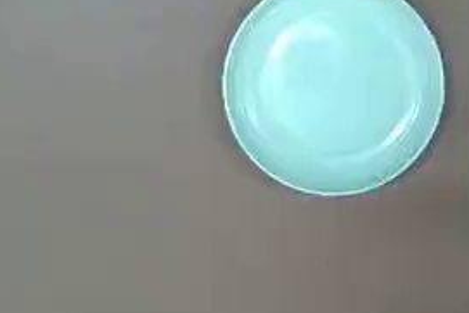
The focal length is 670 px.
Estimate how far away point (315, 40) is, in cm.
61.7
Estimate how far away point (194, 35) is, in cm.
63.0
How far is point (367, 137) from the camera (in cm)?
62.4
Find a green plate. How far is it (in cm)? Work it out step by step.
Pixel: (333, 64)
Opposite edges: (224, 85), (443, 85)
Apparent size = 443 − 224 = 219 px
Actual size ≈ 20.0 cm
Depth = focal length × actual size ÷ apparent size = 670 × 20.0 ÷ 219 = 61.2 cm
